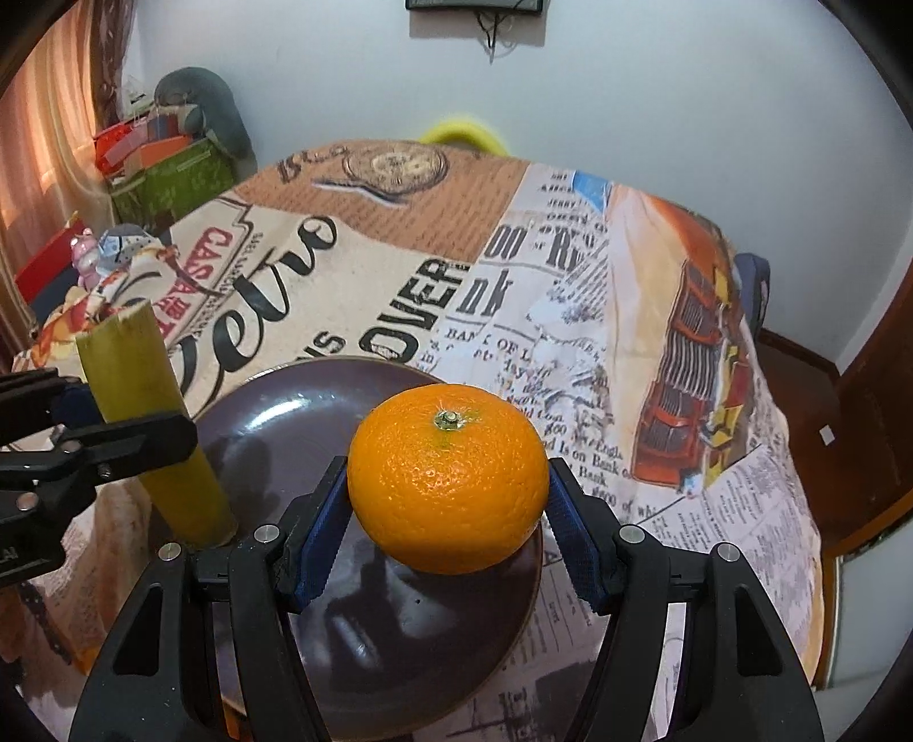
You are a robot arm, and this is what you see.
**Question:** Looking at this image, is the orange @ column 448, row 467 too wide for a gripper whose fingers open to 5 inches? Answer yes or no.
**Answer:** no

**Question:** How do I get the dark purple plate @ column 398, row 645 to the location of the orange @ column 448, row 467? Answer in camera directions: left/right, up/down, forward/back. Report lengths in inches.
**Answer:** right: 0.8 inches, up: 3.6 inches, back: 1.2 inches

